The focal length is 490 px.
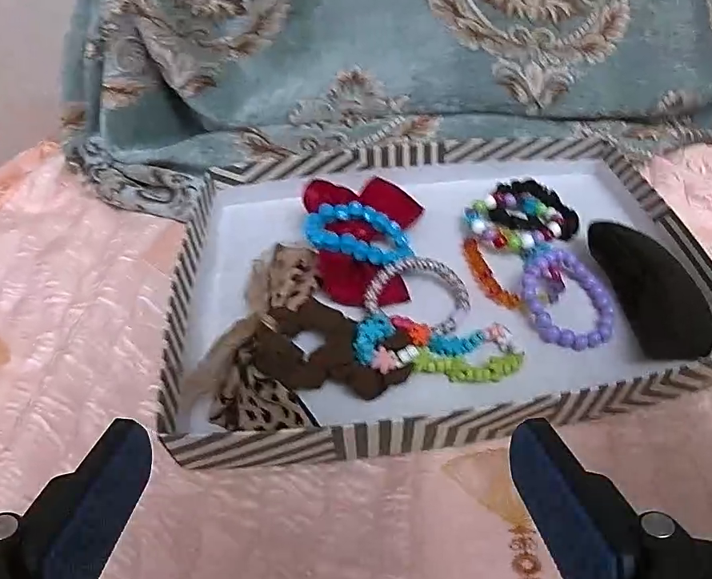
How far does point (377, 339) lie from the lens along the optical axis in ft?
0.814

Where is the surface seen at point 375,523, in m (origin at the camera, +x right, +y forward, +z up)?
(0.009, 0.199, -0.102)

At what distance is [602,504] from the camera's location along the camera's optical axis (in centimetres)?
7.5

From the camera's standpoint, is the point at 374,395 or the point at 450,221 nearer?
the point at 374,395

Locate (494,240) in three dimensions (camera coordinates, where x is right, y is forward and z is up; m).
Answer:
(0.092, 0.318, 0.032)

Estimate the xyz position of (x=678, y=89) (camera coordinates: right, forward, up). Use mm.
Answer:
(332, 395, 201)

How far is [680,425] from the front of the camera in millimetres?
214

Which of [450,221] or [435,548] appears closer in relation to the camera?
[435,548]

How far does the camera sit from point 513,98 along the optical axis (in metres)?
0.408

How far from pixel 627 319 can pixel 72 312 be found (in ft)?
1.210

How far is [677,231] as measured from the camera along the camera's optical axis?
28.7 cm

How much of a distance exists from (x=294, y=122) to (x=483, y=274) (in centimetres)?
22.8

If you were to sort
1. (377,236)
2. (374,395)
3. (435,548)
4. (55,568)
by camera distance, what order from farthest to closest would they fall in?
(377,236) → (374,395) → (435,548) → (55,568)

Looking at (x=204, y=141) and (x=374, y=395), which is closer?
(x=374, y=395)

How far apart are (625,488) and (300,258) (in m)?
0.218

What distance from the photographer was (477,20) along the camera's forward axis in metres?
0.387

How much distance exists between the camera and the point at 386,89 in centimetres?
41.2

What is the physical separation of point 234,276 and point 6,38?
0.434 m

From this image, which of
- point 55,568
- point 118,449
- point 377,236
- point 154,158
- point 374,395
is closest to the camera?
point 55,568

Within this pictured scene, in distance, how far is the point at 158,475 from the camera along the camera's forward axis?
21.7cm

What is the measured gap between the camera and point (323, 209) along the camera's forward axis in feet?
1.032

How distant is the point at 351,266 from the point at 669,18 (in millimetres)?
412

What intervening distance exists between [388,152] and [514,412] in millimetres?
225
